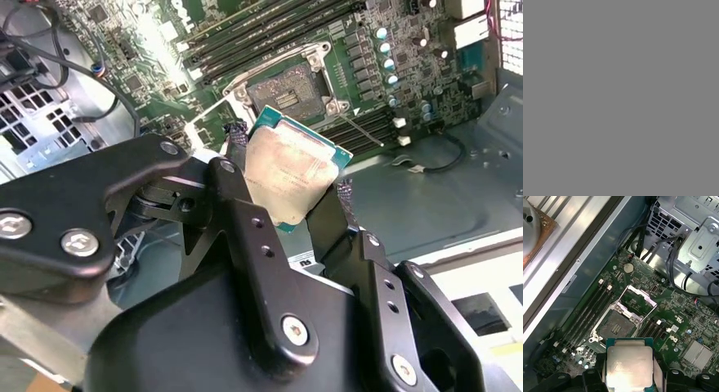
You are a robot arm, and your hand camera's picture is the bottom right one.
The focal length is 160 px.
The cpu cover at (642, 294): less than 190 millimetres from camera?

Nope

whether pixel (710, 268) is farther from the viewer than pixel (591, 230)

Yep

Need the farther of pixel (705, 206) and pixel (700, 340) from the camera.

Pixel (700, 340)

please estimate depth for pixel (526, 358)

255 millimetres

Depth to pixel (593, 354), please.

317 millimetres

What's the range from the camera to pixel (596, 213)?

359 millimetres

